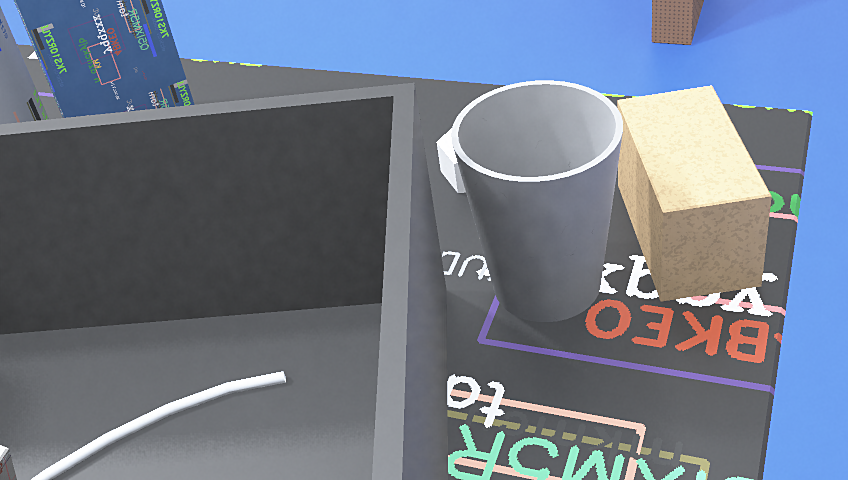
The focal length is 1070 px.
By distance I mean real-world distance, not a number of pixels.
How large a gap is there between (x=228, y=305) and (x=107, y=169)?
0.305 feet

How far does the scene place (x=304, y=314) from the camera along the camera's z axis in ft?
1.699

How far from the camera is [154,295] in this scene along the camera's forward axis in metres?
0.515

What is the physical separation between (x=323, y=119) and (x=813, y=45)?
74.25 inches

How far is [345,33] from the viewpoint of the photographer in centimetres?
238.2

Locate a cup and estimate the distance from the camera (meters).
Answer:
(543, 214), 0.444 meters

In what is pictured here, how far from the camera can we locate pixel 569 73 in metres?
2.150

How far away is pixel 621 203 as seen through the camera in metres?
0.554

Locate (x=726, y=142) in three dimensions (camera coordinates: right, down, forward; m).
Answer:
(0.139, -0.045, 0.492)

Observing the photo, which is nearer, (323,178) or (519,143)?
(323,178)

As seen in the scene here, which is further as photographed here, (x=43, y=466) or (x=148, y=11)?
(x=148, y=11)

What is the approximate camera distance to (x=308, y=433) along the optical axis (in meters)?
0.462

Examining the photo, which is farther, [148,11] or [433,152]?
[433,152]

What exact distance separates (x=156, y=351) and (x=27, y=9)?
0.578 feet

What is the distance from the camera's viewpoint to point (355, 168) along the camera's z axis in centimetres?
46.3

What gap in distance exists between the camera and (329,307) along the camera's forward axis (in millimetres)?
519

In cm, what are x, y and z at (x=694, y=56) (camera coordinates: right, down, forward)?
(54.0, -36.6, 214.0)

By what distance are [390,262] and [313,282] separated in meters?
0.152
